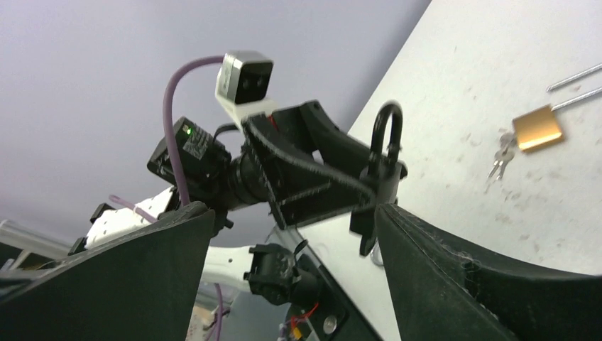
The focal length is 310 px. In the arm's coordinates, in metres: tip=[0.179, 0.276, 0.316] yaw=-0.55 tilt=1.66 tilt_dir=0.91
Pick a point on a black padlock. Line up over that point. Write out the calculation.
Black padlock: pixel (385, 170)
Spot straight below the gripper: below the picture
Error right in the picture ≈ 0.012 m
Error up in the picture ≈ 0.074 m
Picture right, in the arm's axes = (cos(yaw), sin(yaw)) = (cos(-0.55), sin(-0.55)) = (0.853, -0.523)
Picture up, in the arm's axes = (-sin(yaw), cos(yaw)) = (0.523, 0.853)
Move = error right × picture right + error up × picture up = 0.012 × (0.853, -0.523) + 0.074 × (0.523, 0.853) = (0.049, 0.057) m
New position = tip + move = (0.179, 0.276) + (0.049, 0.057) = (0.228, 0.333) m
Length of the move = √(0.049² + 0.057²) = 0.075 m
Lined up to begin with (within 0.02 m)? 0.075 ≥ 0.02, so no
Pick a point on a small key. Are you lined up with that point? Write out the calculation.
Small key: pixel (505, 155)
Spot straight below the gripper: below the picture
Error right in the picture ≈ 0.067 m
Error up in the picture ≈ 0.227 m
Picture right, in the arm's axes = (cos(yaw), sin(yaw)) = (cos(-0.55), sin(-0.55)) = (0.853, -0.523)
Picture up, in the arm's axes = (-sin(yaw), cos(yaw)) = (0.523, 0.853)
Move = error right × picture right + error up × picture up = 0.067 × (0.853, -0.523) + 0.227 × (0.523, 0.853) = (0.176, 0.159) m
New position = tip + move = (0.179, 0.276) + (0.176, 0.159) = (0.355, 0.435) m
Length of the move = √(0.176² + 0.159²) = 0.237 m
Lined up (within 0.02 m)? 0.237 ≥ 0.02, so no
